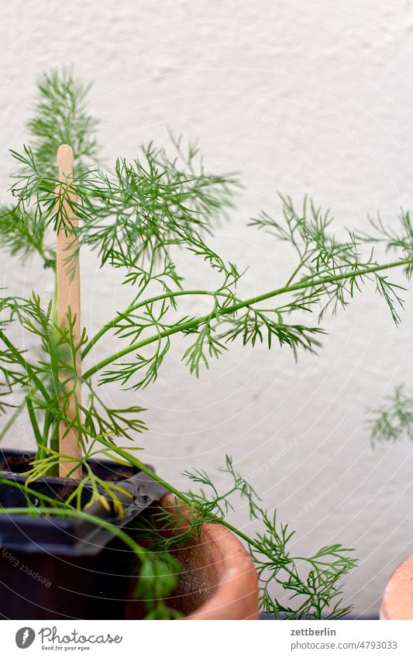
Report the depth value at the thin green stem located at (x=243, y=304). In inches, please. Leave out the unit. 14.2
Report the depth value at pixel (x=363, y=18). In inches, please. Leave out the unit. 19.4
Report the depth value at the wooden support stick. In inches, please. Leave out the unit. 14.7
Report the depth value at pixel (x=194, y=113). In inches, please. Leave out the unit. 19.2
